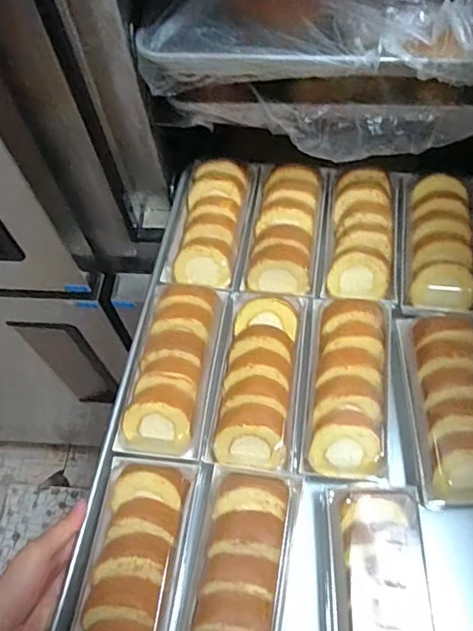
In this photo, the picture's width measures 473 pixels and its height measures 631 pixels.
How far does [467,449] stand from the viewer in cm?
44.4

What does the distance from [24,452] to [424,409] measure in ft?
4.294

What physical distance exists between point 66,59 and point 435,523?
0.556 m

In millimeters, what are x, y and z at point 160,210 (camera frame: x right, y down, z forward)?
(-101, -140, 707)

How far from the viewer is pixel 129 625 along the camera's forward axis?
39.3 cm

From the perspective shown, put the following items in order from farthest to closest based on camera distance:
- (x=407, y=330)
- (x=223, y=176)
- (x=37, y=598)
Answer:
1. (x=223, y=176)
2. (x=407, y=330)
3. (x=37, y=598)

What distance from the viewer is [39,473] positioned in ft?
4.820

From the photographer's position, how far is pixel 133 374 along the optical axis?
532 millimetres

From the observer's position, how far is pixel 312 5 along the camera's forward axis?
485 millimetres

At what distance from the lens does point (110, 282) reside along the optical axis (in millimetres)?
710

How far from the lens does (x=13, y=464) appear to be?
1.455 m

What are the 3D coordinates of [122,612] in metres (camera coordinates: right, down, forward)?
(-0.089, 0.233, 0.398)

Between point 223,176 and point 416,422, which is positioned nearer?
point 416,422

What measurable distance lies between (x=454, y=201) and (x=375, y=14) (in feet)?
0.725

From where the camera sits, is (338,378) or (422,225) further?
(422,225)

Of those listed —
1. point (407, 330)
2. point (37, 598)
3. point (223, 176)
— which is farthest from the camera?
point (223, 176)

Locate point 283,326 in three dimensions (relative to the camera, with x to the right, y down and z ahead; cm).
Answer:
(5.1, 1.2, 54.8)

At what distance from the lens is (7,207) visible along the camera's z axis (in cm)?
119.9

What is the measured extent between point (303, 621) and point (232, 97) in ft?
1.674

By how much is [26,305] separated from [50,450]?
1.410ft

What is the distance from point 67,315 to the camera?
1.505 m

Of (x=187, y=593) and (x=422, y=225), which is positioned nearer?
(x=187, y=593)

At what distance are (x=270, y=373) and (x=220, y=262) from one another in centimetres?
14.2
